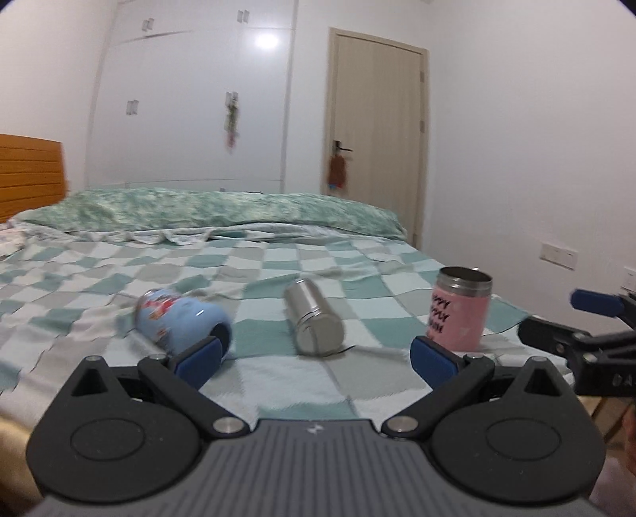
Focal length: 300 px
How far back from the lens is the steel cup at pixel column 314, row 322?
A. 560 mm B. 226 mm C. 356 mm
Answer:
C. 356 mm
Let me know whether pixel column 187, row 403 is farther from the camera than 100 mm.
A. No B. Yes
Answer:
A. No
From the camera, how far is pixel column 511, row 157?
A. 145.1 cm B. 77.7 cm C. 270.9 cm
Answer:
A. 145.1 cm
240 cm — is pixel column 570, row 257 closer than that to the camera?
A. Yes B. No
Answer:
A. Yes
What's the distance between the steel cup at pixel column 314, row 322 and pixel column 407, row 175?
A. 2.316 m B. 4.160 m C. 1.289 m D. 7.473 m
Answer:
A. 2.316 m
